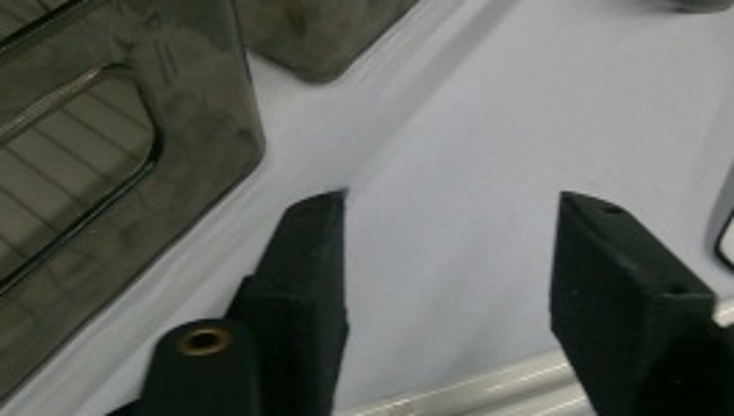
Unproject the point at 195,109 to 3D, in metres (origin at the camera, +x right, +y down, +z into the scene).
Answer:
(-0.043, -0.025, 0.153)

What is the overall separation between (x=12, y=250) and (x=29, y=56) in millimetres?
82

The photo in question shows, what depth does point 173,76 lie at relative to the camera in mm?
141

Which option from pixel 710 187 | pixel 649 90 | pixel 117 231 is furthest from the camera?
pixel 649 90

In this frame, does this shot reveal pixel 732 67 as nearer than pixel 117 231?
No

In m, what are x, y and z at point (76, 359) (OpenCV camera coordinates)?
(-0.073, 0.038, 0.156)

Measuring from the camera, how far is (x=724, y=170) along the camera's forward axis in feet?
0.595

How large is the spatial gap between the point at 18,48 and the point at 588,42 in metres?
0.183

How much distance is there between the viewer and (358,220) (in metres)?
0.177

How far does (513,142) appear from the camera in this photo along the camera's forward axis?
19.1 centimetres

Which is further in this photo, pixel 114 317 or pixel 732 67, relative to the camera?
pixel 732 67

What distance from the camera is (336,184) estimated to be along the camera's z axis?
186 mm

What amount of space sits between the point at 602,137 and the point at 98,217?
0.149 m

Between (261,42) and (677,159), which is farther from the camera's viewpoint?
(261,42)

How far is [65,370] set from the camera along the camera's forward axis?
0.155 meters

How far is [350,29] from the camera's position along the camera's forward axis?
0.656ft

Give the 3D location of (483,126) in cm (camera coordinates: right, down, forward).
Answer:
(3.8, -2.7, 19.6)

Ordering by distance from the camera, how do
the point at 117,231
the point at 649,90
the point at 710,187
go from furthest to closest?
1. the point at 649,90
2. the point at 710,187
3. the point at 117,231

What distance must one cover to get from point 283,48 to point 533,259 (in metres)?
0.107

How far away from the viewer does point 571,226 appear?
9.2cm

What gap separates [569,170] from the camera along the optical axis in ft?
0.604

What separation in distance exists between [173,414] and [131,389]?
104 millimetres

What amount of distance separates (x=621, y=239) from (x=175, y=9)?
0.104 metres
